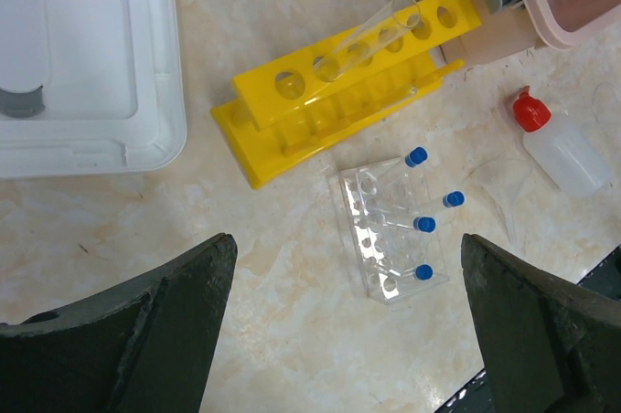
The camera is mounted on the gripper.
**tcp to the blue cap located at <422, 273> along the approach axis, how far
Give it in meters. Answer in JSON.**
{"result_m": 0.080}

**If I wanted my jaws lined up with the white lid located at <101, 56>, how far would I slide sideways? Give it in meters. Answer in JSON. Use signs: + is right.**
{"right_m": -0.190}

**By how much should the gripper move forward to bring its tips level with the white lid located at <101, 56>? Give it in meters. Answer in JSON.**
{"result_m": 0.196}

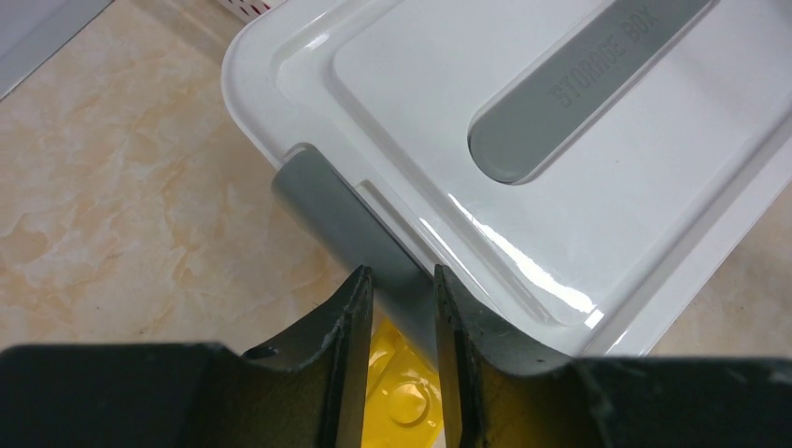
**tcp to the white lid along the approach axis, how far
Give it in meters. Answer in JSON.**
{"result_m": 0.020}

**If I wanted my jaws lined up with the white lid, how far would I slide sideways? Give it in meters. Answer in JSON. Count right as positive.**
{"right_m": 0.078}

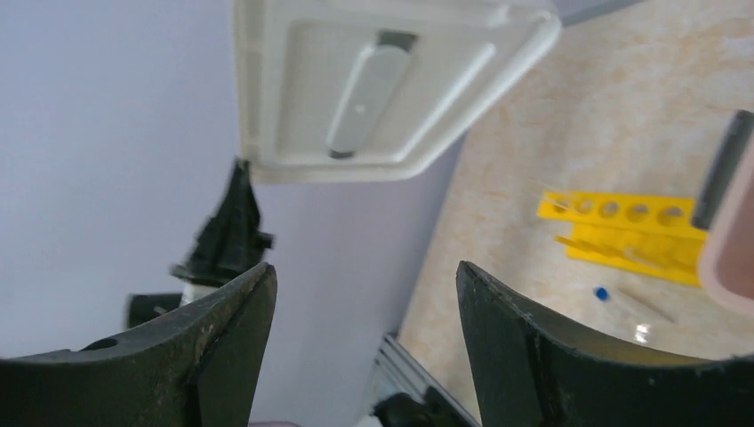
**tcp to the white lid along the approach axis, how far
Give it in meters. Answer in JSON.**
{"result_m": 0.209}

